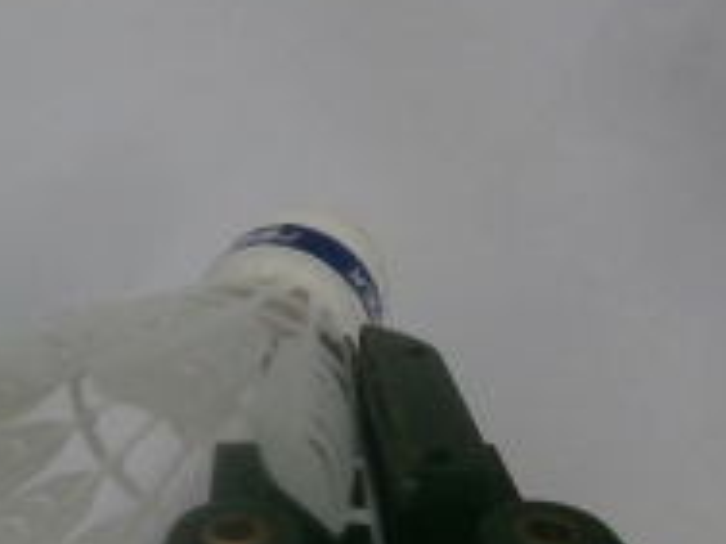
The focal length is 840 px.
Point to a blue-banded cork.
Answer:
(310, 244)

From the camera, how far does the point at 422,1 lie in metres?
0.281

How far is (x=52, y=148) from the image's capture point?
205 mm

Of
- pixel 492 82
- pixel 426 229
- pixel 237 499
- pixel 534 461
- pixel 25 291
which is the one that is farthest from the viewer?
pixel 492 82

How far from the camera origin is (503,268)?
24.2 centimetres

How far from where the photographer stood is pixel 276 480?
85mm

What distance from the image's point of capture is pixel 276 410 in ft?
0.308

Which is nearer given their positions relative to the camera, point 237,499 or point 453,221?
point 237,499

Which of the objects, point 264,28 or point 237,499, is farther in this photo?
point 264,28

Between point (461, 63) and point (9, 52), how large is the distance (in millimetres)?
136

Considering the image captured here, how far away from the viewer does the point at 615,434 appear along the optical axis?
0.754 feet

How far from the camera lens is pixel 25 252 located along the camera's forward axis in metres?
0.189

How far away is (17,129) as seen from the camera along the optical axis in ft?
0.666

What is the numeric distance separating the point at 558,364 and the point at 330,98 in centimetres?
9.8

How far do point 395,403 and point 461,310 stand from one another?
0.139 metres

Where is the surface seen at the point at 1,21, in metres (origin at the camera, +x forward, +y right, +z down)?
(0.216, -0.095, -0.066)

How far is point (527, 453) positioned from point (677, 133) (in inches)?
5.39

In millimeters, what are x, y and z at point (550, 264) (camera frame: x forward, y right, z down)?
(249, 53, -2)
